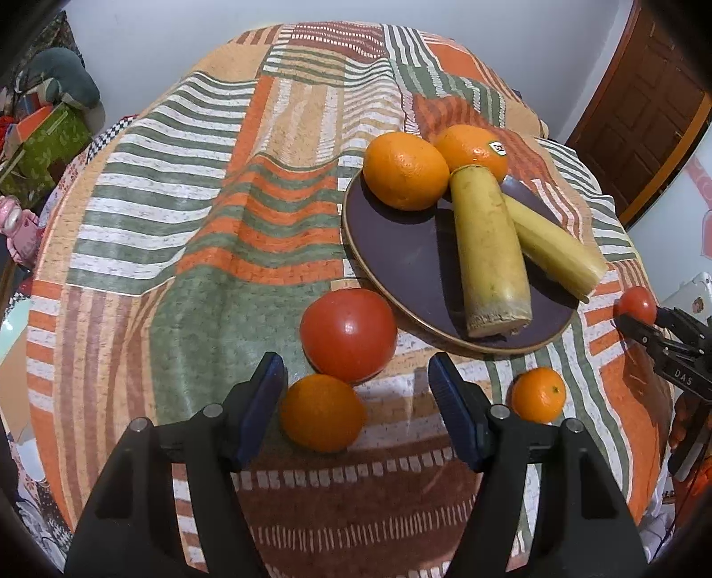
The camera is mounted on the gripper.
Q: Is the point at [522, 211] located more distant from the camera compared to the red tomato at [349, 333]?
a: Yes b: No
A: a
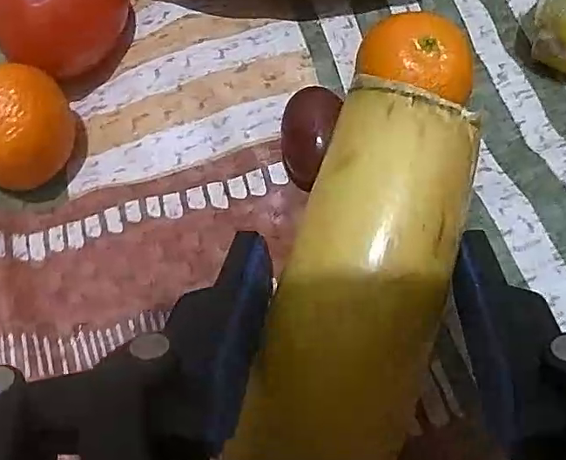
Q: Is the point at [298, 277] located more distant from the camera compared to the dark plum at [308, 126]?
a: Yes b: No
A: b
